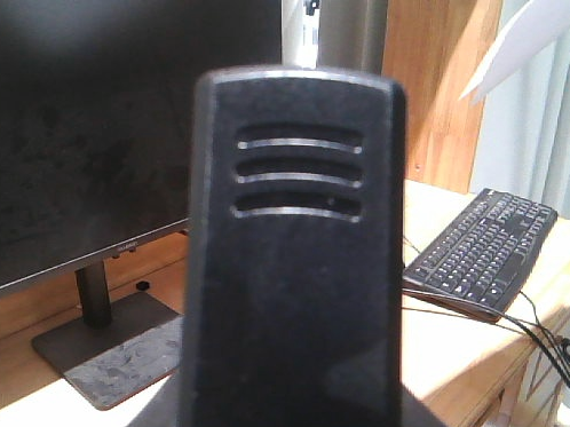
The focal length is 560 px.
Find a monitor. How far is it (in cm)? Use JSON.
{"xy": [66, 150], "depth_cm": 56.6}
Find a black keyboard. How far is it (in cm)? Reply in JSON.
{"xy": [483, 245], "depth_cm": 93.0}
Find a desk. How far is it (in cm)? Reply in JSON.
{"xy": [466, 366], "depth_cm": 69.8}
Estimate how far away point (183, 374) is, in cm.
8.0
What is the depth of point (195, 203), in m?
0.08
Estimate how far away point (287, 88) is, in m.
0.08
